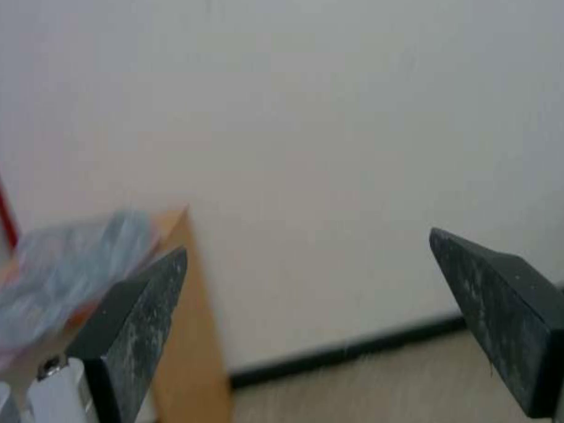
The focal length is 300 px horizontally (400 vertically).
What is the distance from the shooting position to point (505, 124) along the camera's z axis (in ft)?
2.442

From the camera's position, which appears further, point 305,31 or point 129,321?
point 305,31

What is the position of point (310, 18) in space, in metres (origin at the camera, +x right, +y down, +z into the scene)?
(0.064, -0.319, 0.665)

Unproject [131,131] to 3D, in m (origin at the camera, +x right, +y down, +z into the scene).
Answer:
(-0.345, -0.138, 0.697)

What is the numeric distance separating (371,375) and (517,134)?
0.611 m

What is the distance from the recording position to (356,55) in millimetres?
688

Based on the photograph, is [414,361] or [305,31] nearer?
[305,31]

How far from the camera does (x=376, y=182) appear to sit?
2.496 feet

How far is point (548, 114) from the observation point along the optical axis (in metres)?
0.744

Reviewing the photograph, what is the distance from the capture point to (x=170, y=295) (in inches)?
4.33

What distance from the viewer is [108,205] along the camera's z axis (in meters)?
0.732

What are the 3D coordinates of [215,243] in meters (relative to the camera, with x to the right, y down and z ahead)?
(-0.167, 0.061, 0.771)

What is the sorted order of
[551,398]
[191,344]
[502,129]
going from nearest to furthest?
[551,398] < [191,344] < [502,129]

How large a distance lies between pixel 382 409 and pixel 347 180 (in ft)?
1.466

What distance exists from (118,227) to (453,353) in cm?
88.4

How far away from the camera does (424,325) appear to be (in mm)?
869

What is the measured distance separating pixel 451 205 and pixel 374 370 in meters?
0.404

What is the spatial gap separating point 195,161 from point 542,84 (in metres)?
0.854

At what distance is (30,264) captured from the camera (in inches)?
18.35

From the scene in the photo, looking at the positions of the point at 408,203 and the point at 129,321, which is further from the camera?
the point at 408,203

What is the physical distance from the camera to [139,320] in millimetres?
89

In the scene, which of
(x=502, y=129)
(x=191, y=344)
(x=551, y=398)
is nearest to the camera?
(x=551, y=398)

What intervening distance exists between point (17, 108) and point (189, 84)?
0.380 metres
